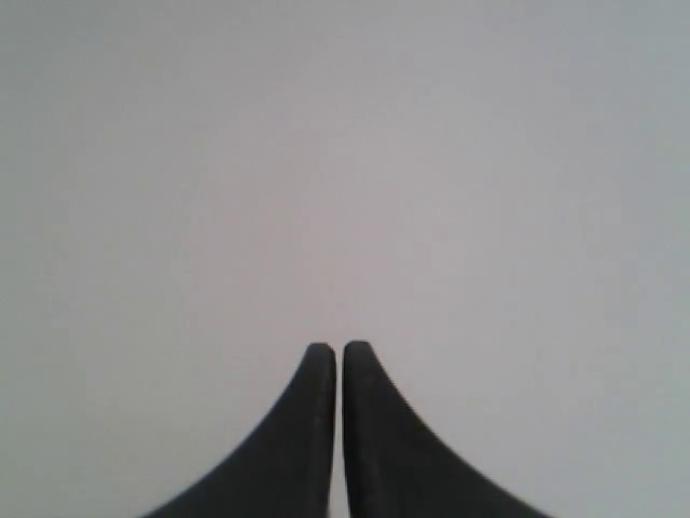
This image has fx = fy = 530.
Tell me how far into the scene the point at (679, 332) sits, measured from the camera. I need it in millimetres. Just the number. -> 592
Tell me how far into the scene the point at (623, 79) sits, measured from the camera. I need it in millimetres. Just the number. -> 574
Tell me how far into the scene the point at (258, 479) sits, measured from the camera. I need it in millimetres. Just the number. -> 67
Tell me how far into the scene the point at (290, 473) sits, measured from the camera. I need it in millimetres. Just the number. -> 68
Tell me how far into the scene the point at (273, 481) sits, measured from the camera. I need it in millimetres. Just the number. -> 66
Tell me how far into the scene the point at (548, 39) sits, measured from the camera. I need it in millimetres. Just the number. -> 570
